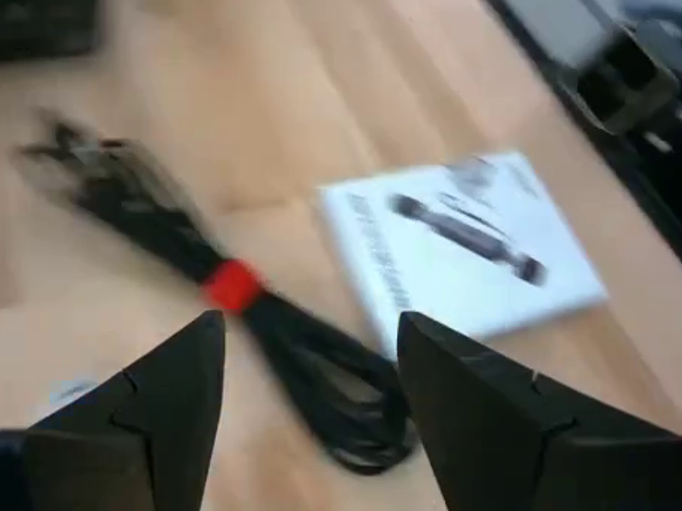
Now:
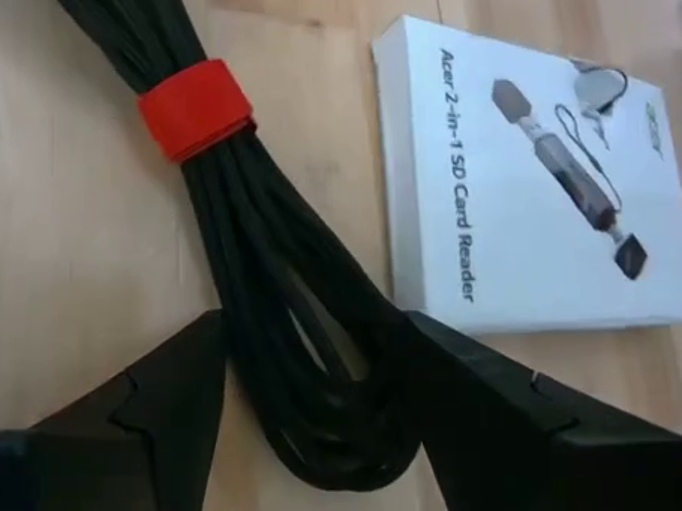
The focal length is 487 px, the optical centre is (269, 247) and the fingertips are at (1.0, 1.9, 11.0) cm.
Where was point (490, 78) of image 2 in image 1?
[389, 199]
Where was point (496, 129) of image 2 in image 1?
[402, 226]
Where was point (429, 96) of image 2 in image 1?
[352, 225]
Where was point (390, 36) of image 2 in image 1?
[320, 198]
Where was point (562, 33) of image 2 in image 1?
[449, 144]
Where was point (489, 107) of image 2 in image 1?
[394, 216]
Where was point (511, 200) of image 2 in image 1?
[426, 264]
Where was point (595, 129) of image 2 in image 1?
[475, 198]
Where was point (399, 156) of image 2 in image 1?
[348, 266]
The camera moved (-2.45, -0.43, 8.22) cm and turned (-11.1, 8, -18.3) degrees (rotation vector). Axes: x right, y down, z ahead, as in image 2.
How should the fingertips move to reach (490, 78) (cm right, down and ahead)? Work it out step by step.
Match in image 1: (389, 199)
Lens distortion: small
Corrected for the turn = (389, 199) rotated by (11.1, -8, 18.3) degrees = (346, 135)
Parallax in x = 346 - 490 = -144 px
Pixels from centre = 346 - 269 = 77 px
Depth = (focal length · move right - pixels from centre · move ahead) / parallax = (487 · (-2.45) - 77 · 8.22) / (-144) = (-1193.15 - 632.94) / (-144) = -1826.09 / (-144) = 12.7 cm
Right of the camera = (x - centre x) · depth / focal length = (490 - 269) · 12.7 / 487 = 5.8 cm
Down from the camera = (y - centre y) · depth / focal length = (78 - 247) · 12.7 / 487 = -4.4 cm
From the fingertips = (right, down, depth) - fingertips = (5.8, -4.4, 12.7) - (1.0, 1.9, 11.0) = (4.8, -6.3, 1.7) cm
Between the fingers? no
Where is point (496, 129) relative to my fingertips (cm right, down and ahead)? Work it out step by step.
Match in image 1: (402, 226)
Lens distortion: small
Corrected for the turn = (402, 226) rotated by (11.1, -8, 18.3) degrees = (349, 165)
Parallax in x = 349 - 496 = -147 px
Pixels from centre = 349 - 269 = 80 px
Depth = (focal length · move right - pixels from centre · move ahead) / parallax = (487 · (-2.45) - 80 · 8.22) / (-147) = (-1193.15 - 657.6) / (-147) = -1850.75 / (-147) = 12.6 cm
Right of the camera = (x - centre x) · depth / focal length = (496 - 269) · 12.6 / 487 = 5.9 cm
Down from the camera = (y - centre y) · depth / focal length = (129 - 247) · 12.6 / 487 = -3.1 cm
From the fingertips = (right, down, depth) - fingertips = (5.9, -3.1, 12.6) - (1.0, 1.9, 11.0) = (4.9, -5.0, 1.6) cm
Between the fingers? no
